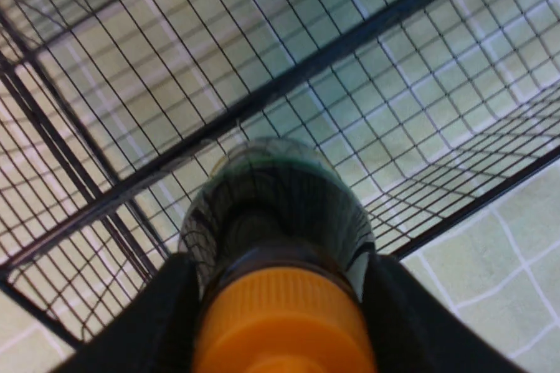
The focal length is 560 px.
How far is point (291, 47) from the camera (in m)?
0.30
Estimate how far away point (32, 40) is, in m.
0.29
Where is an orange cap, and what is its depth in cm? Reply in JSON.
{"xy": [283, 324], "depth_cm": 7.9}
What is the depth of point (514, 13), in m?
0.30
